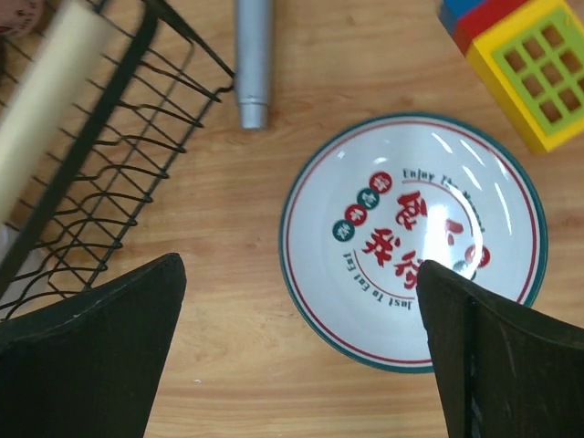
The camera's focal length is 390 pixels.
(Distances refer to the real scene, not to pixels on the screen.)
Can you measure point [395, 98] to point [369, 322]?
18.6 cm
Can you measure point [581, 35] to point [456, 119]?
9.8 cm
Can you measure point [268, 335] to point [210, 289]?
6.8 cm
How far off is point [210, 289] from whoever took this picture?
36.8 cm
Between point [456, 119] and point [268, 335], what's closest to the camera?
point [456, 119]
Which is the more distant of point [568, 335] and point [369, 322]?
point [369, 322]
